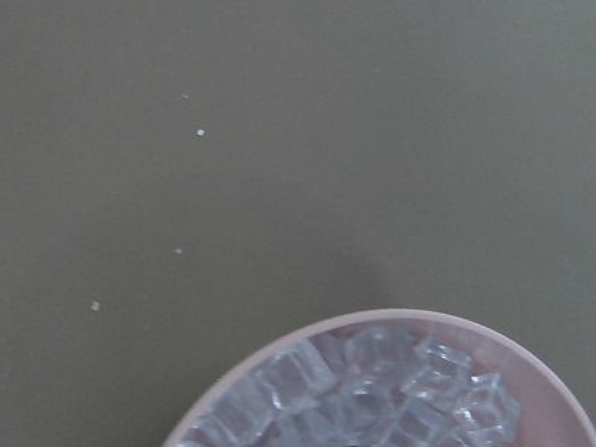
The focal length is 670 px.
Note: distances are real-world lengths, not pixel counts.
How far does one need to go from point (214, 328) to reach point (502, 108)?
0.201 metres

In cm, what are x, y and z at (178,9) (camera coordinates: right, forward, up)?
(-6.0, 33.4, 10.8)

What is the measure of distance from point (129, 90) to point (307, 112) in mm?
90

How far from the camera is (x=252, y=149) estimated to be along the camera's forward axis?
340 mm

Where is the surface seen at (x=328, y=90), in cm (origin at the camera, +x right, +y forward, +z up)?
(1.6, 35.1, 7.0)

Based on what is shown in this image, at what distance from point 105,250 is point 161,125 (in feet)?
0.219

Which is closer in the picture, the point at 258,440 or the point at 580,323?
the point at 258,440

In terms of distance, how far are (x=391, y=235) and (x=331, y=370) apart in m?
0.095

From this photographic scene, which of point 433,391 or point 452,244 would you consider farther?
point 452,244

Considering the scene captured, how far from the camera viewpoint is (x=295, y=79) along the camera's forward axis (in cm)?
34.7

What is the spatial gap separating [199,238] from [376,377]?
0.110 m

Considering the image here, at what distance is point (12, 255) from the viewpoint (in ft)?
1.018

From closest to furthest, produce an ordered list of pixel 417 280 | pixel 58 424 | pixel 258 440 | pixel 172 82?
1. pixel 258 440
2. pixel 58 424
3. pixel 172 82
4. pixel 417 280

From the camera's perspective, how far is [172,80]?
33.2cm

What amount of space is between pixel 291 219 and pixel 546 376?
5.56 inches

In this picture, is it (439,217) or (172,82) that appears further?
(439,217)

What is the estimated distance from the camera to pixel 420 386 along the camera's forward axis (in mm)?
294

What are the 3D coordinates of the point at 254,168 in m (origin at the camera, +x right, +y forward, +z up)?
(-0.022, 0.340, 0.028)

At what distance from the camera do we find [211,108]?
33.6cm

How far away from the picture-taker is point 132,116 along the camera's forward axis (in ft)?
1.071

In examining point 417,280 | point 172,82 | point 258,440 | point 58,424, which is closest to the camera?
point 258,440

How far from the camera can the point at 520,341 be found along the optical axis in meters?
0.371

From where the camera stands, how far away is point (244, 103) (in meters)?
0.340
